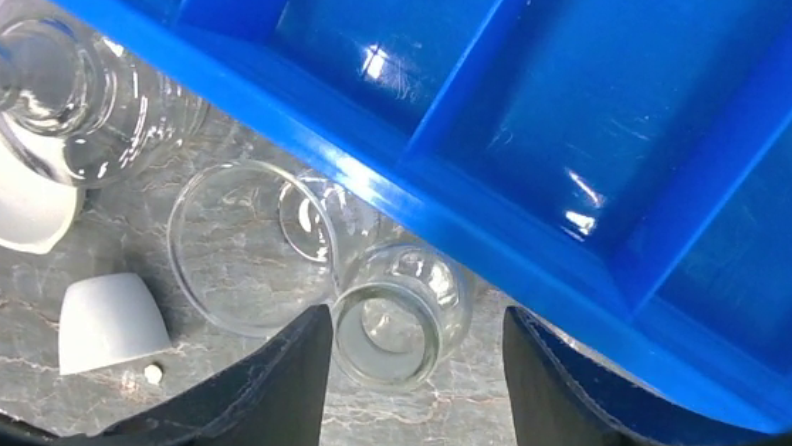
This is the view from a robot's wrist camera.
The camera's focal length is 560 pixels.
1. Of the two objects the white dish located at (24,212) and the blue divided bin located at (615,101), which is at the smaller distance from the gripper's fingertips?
The blue divided bin
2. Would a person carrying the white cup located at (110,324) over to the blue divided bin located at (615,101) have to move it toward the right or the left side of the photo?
Right
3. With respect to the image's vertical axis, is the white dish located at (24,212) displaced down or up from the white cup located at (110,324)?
Up
